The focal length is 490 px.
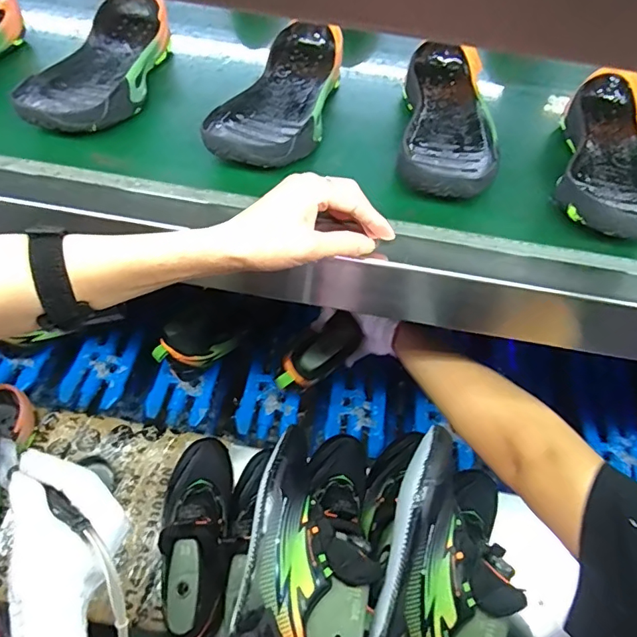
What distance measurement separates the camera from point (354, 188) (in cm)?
39.8

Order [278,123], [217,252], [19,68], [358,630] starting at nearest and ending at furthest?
[217,252], [358,630], [278,123], [19,68]

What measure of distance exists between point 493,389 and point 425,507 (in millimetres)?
155

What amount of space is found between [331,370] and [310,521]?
0.916ft

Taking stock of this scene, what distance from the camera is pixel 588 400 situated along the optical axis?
0.768m

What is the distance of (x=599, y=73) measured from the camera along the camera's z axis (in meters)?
0.533

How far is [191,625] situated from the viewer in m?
0.481

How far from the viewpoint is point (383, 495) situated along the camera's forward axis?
62.3cm

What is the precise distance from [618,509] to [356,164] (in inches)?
15.91

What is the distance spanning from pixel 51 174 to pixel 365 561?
470 millimetres

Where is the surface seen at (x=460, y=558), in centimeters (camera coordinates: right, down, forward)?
(13.7, 23.1, 46.9)

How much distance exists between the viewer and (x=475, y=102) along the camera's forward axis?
20.81 inches

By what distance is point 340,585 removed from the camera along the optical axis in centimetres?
46.4

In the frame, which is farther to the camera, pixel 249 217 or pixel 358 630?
pixel 358 630

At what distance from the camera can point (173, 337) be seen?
706 millimetres

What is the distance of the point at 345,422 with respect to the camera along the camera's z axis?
2.526 ft

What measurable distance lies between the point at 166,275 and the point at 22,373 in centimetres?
55.2

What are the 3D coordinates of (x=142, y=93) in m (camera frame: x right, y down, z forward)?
(-0.183, -0.234, 0.506)

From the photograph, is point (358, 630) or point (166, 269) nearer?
point (166, 269)

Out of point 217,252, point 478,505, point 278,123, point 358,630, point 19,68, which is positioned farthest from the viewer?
point 478,505

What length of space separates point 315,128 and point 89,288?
0.272 meters

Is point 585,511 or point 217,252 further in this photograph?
point 585,511

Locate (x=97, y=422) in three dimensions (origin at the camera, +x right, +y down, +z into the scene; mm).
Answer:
(-316, 149, 698)
